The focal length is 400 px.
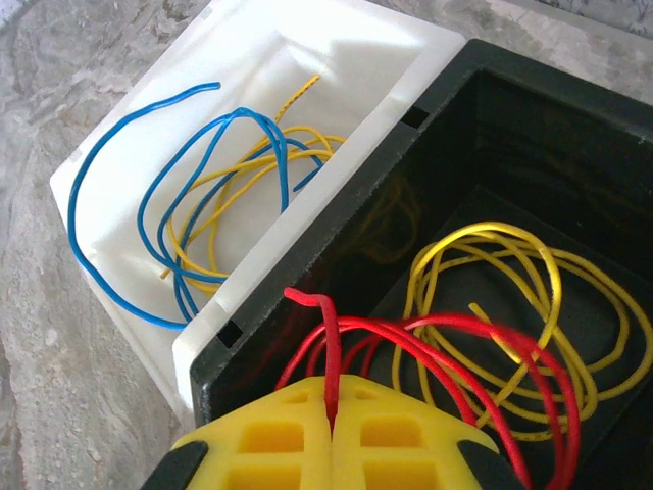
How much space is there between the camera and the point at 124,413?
0.715ft

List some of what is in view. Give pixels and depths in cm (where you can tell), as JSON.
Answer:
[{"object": "black box", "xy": [337, 230], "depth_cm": 12.3}, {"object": "white box", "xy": [256, 52], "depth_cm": 20.5}, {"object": "red cable", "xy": [329, 342]}]

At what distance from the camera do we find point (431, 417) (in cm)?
7.1

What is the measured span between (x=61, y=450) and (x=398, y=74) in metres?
0.265

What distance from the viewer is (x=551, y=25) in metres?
0.213

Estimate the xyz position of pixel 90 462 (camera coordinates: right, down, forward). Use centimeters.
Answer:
(-12.9, 11.8, 21.5)

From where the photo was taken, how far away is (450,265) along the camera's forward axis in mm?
173

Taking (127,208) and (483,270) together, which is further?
(127,208)

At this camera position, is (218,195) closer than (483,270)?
No

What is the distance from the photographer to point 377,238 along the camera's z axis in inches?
5.66

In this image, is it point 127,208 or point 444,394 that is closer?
point 444,394

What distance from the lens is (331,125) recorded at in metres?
0.223

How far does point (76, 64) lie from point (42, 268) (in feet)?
0.649

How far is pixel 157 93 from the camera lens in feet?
0.601

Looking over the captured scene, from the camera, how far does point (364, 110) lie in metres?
0.206

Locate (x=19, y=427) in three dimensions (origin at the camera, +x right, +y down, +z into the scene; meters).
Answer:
(-0.186, 0.110, 0.238)

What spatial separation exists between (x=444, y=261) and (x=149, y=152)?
151 millimetres
